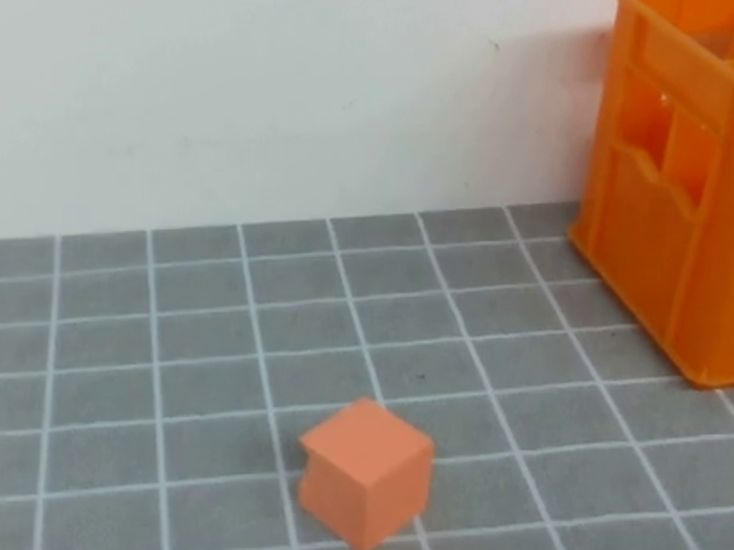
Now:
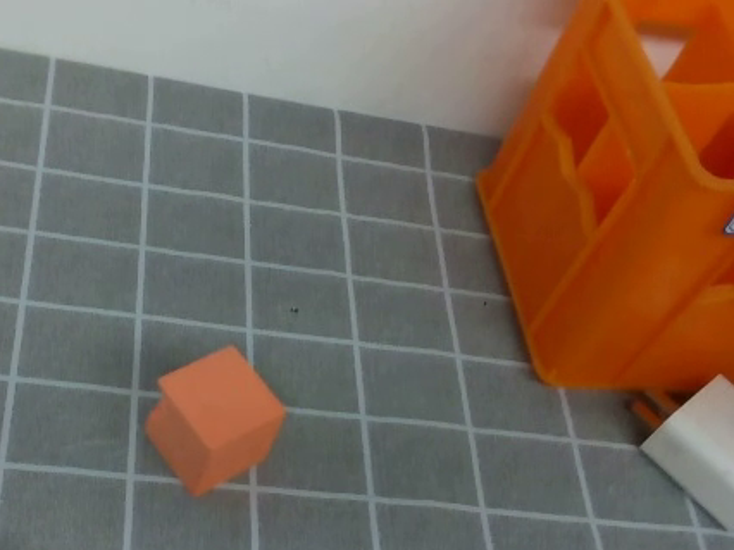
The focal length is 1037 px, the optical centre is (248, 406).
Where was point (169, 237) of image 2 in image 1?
[284, 342]
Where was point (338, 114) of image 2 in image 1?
[419, 215]
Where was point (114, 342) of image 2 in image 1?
[252, 436]
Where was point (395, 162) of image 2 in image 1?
[485, 240]
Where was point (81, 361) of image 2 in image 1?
[225, 458]
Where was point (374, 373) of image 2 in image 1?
[517, 413]
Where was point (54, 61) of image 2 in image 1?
[150, 232]
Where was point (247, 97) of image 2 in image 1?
[330, 221]
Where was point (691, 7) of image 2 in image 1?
[726, 11]
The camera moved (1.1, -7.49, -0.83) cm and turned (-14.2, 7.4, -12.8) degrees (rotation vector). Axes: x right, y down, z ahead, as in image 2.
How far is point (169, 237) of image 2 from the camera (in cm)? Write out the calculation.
In image 1: (284, 342)
Lens distortion: small
Without the rotation = (284, 342) rotated by (14.2, -7.4, 12.8) degrees = (193, 71)
Shift in y = 71 − 237 = -166 px
Pixels from centre = 71 − 406 = -335 px
Depth = (focal length × move down − pixels from centre × move ahead) ÷ shift = (1037 × (-7.49) − (-335) × (-0.83)) ÷ (-166) = (-7767.13 − 278.05) ÷ (-166) = -8045.18 ÷ (-166) = 48.5 cm
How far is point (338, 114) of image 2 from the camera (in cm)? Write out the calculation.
In image 1: (419, 215)
Lens distortion: small
Without the rotation = (419, 215) rotated by (14.2, -7.4, 12.8) degrees = (362, -30)
Shift in y = -30 − 114 = -144 px
Pixels from centre = -30 − 406 = -436 px
Depth = (focal length × move down − pixels from centre × move ahead) ÷ shift = (1037 × (-7.49) − (-436) × (-0.83)) ÷ (-144) = (-7767.13 − 361.88) ÷ (-144) = -8129.01 ÷ (-144) = 56.5 cm
